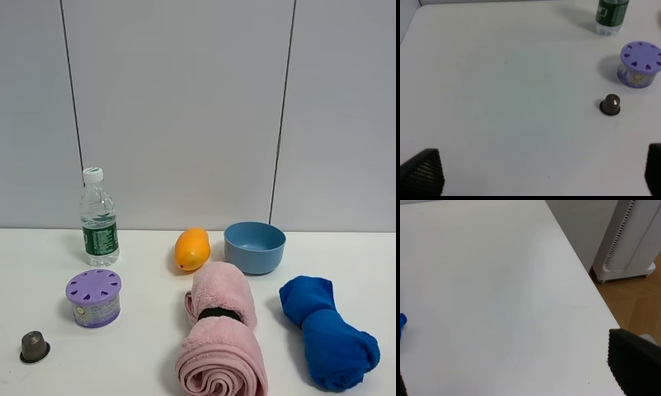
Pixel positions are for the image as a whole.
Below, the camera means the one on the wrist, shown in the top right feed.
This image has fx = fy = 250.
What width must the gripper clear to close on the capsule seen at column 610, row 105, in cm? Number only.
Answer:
3.5
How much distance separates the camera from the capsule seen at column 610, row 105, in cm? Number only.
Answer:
41.8
